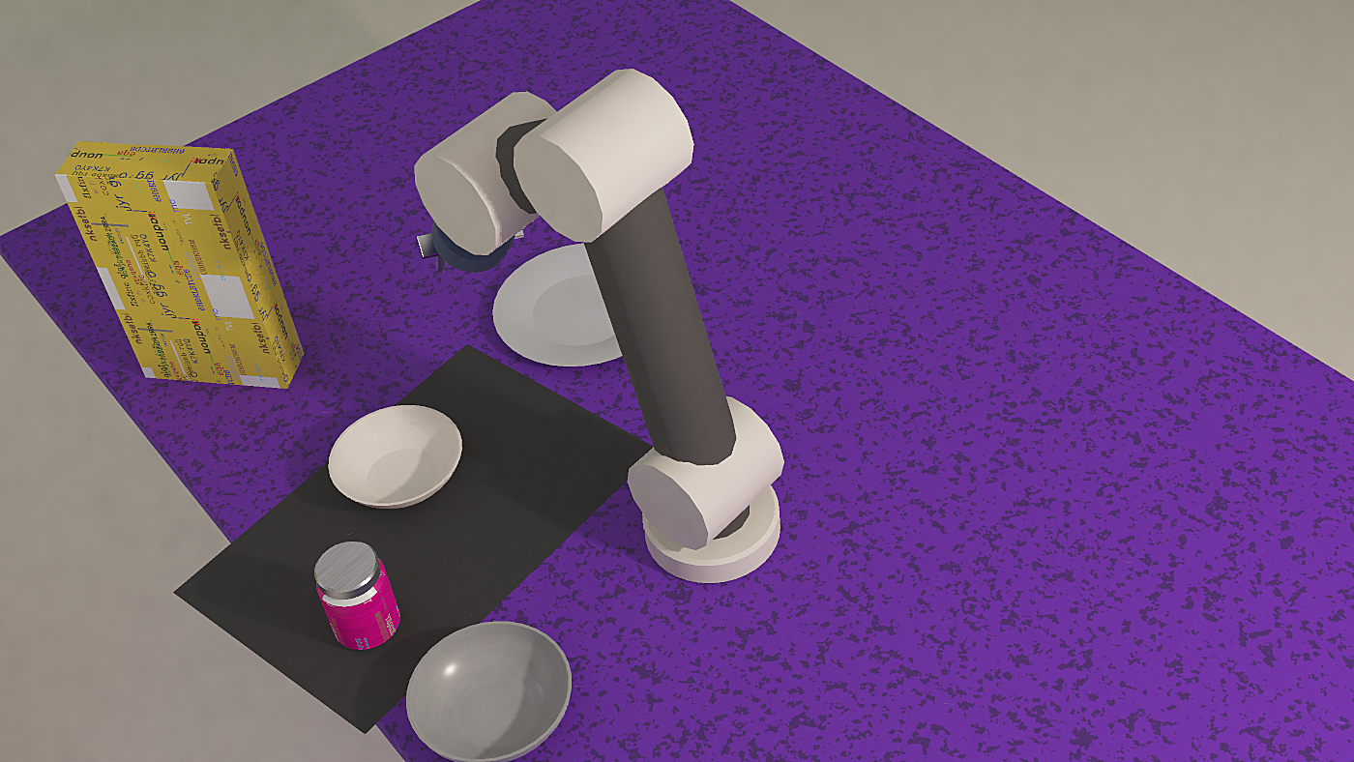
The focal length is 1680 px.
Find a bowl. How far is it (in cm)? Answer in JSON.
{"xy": [396, 456], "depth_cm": 177.8}
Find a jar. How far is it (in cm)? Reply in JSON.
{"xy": [356, 595], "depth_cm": 155.1}
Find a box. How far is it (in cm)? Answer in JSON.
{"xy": [183, 261], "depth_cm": 175.2}
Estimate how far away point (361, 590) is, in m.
1.550
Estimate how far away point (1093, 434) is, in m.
1.718
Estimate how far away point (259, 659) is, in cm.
269.8
